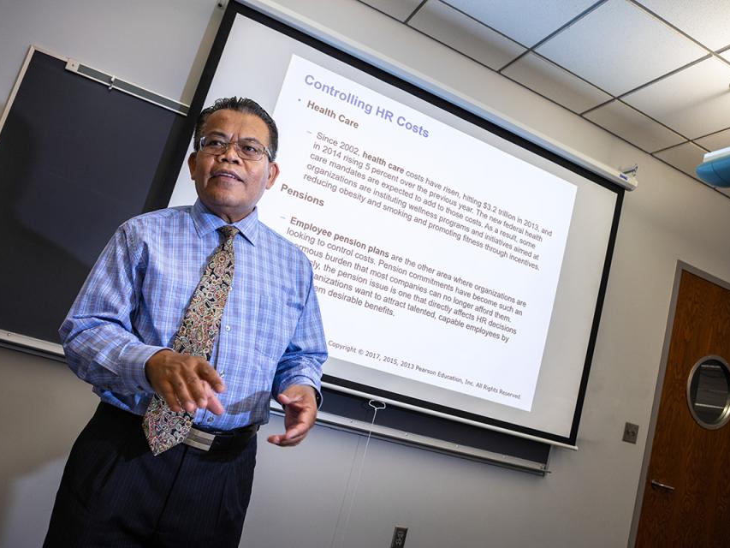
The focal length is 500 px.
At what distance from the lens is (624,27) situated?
2.04 m

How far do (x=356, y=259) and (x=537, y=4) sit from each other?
1268 mm

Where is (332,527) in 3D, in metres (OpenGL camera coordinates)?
(-0.13, -1.04, -2.07)

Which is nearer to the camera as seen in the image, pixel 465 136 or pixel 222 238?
pixel 222 238

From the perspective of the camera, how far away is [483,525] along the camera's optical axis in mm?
2332

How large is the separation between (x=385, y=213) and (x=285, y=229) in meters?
0.44

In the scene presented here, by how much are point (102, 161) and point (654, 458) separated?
304 centimetres

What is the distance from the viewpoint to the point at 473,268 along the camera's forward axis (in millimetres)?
2267

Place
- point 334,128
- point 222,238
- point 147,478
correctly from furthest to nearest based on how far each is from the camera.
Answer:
point 334,128, point 222,238, point 147,478

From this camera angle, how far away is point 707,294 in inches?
117

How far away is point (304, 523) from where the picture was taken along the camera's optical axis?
2.03 metres

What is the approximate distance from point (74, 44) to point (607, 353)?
2766 millimetres

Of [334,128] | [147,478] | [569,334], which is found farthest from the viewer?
[569,334]

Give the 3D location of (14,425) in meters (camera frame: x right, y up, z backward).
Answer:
(-1.17, -0.51, -1.72)

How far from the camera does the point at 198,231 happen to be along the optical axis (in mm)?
1181

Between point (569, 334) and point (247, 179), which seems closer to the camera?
point (247, 179)

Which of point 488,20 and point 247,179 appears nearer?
point 247,179

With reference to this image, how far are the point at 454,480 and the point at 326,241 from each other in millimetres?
1229

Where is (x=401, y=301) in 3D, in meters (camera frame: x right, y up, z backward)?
(0.16, -0.12, -2.12)

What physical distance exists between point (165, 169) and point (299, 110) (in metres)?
0.56

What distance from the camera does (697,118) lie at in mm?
2490

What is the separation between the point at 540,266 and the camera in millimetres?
2404

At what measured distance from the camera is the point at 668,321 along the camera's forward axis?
2.85 meters
